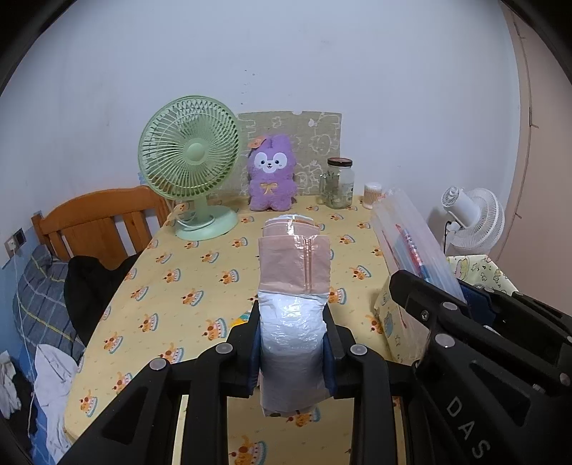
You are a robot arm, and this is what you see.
### If the lens is focused on the purple plush toy, should I tell the photographer to turn the focus nearer or farther to sharpen the green desk fan? Answer in JSON.
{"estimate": "nearer"}

### Does the green desk fan fail to be farther from the camera than the purple plush toy? Answer in JSON.
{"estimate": "yes"}

